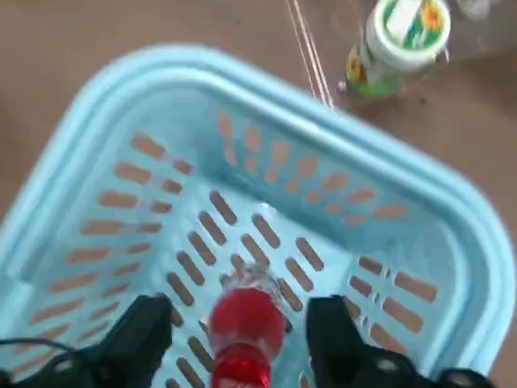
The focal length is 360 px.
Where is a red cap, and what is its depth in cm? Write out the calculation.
Location: (240, 376)
Edge pixels: (212, 377), (270, 377)
Size in pixels = 270 - 212 = 58 px
Physical size ~ 2.6 cm
Distance from the camera = focal length * physical size / size in pixels = 360 * 2.6 / 58 = 16.1 cm
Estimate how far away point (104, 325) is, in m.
0.309
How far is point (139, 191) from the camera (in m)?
0.243
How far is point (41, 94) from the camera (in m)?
0.356
